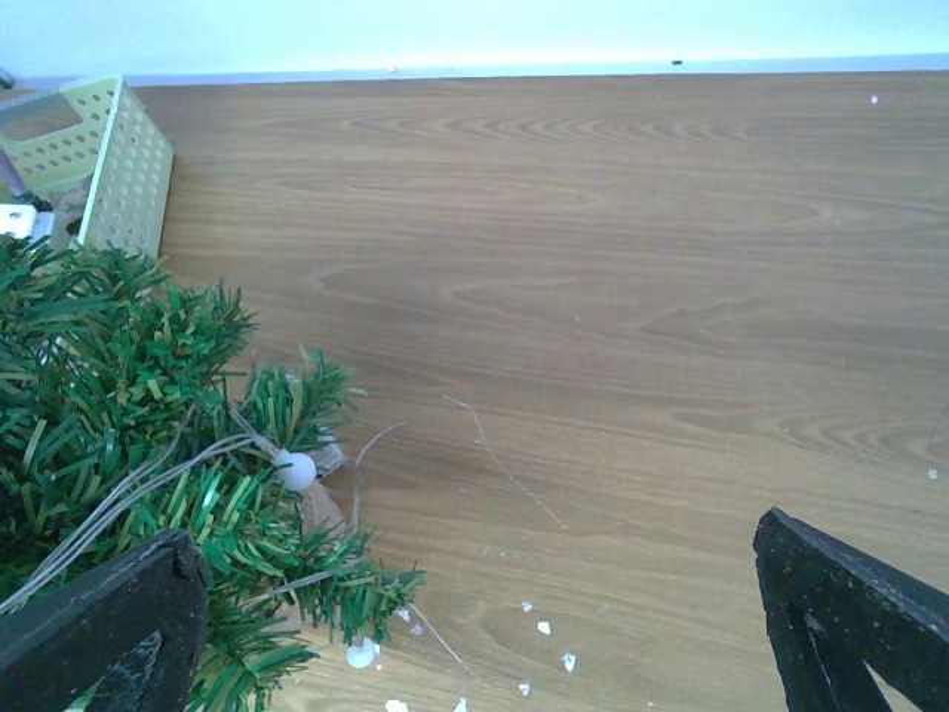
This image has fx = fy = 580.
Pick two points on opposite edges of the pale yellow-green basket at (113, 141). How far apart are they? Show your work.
True span ≈ 17.3 cm
Edge pixels: (49, 92), (157, 251)
Span in pixels = √((157 − 49)² + (251 − 92)²) = 192 px
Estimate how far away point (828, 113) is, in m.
0.425
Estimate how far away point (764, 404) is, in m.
0.343
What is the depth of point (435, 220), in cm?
45.9
